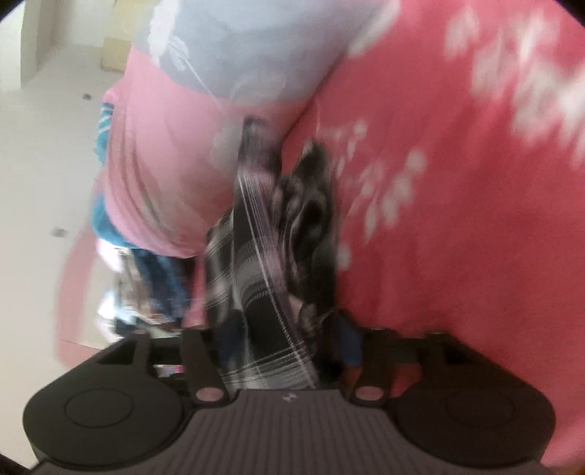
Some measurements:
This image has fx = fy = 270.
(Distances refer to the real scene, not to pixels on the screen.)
Euclidean pixel [464, 175]–pixel [120, 201] ... 52.9 centimeters
pixel [366, 299] distance from pixel [248, 59] ... 23.8 centimeters
pixel [338, 106] z-depth ... 21.8 centimeters
depth of pixel [120, 201] ... 44.0 centimeters
pixel [461, 207] distance to camera ... 10.1 centimeters
